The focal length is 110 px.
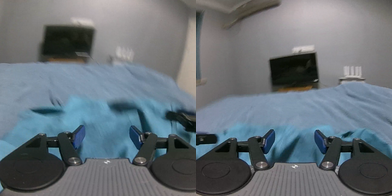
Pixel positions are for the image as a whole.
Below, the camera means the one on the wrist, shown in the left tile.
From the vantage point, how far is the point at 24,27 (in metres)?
1.328

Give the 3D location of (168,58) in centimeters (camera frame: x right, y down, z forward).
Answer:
(157.3, -91.5, 206.9)

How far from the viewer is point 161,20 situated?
1.644 m

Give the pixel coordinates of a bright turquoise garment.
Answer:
(101, 120)

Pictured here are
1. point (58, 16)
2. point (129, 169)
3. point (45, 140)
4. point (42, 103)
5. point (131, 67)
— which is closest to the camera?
point (129, 169)

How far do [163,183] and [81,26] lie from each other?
70.99 inches

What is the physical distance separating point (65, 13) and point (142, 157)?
2.035 metres

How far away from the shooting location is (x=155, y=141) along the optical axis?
81 mm

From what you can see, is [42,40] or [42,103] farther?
[42,40]

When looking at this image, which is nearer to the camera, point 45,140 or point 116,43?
point 45,140

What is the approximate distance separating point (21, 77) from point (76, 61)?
116.1 centimetres

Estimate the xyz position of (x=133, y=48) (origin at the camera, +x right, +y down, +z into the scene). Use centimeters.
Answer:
(63.7, -92.0, 186.1)

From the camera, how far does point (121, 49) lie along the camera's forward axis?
1837mm

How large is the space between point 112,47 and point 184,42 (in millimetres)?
1959

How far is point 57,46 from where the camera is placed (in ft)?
4.949

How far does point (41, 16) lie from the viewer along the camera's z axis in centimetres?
132.2

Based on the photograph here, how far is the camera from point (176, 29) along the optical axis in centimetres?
175.4

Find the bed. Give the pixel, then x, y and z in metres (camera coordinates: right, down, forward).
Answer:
(28, 84), at (-0.333, -0.068, 0.464)

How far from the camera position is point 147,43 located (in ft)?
6.087
